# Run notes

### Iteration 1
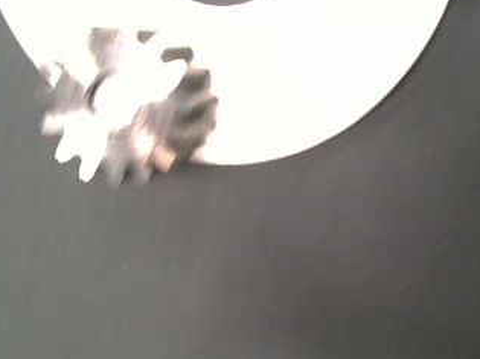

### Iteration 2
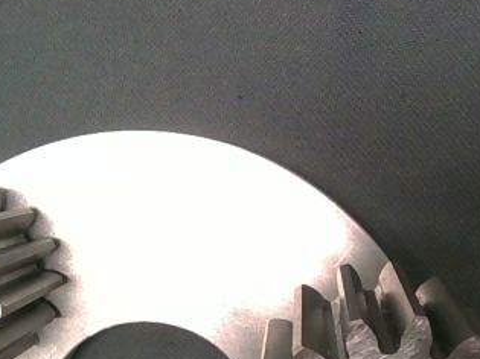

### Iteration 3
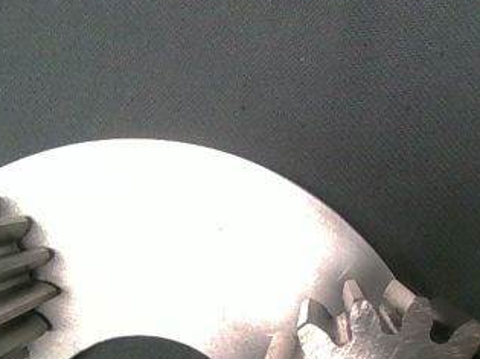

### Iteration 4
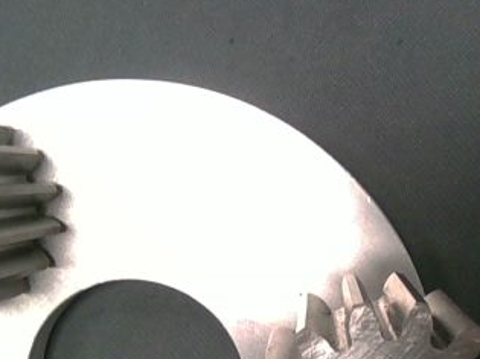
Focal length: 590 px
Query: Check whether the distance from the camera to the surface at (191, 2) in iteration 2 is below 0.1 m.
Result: Nope
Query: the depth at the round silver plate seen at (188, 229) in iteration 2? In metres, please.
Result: About 0.135 m.
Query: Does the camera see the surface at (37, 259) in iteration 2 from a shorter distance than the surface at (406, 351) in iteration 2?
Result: Nope
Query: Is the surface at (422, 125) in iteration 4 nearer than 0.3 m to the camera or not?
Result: Yep
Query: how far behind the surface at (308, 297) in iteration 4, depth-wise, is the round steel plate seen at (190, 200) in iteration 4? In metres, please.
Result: Looks like 0.037 m.
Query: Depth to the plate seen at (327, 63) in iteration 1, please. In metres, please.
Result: The depth is 0.171 m.
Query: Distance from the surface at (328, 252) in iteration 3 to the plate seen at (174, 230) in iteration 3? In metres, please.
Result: 0.034 m
